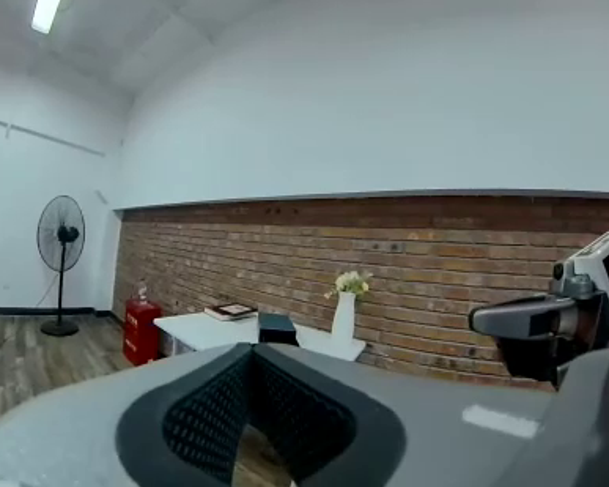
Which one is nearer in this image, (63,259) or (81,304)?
(63,259)

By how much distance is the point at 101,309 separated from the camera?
2329 millimetres

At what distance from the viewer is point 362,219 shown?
119.5cm

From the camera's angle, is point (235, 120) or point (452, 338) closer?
point (452, 338)

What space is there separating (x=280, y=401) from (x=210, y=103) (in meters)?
2.066

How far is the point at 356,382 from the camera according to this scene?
74 mm

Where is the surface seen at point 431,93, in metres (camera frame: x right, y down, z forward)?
(0.594, -0.639, 0.926)

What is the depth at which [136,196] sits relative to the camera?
203.9 cm

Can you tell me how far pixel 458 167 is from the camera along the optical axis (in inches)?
34.95

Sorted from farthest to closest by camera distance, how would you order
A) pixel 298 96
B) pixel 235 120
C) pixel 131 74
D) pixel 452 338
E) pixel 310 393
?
pixel 131 74, pixel 235 120, pixel 298 96, pixel 452 338, pixel 310 393

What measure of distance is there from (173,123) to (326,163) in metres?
1.647

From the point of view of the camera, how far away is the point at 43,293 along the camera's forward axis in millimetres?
1691

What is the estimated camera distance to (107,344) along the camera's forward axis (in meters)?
1.766

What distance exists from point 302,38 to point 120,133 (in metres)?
2.737

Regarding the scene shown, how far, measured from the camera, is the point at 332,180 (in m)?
1.125

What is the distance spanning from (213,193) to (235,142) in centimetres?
37.2

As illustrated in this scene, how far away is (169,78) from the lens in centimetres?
203.1

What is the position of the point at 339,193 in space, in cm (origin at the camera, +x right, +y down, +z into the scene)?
(16.4, -23.2, 111.2)

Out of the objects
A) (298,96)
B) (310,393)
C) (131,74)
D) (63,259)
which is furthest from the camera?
(131,74)

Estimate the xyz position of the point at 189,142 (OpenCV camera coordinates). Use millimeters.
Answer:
(-909, -831, 1676)

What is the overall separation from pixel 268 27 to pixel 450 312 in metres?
2.145

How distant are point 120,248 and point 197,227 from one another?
1.609m

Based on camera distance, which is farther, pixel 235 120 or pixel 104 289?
pixel 104 289
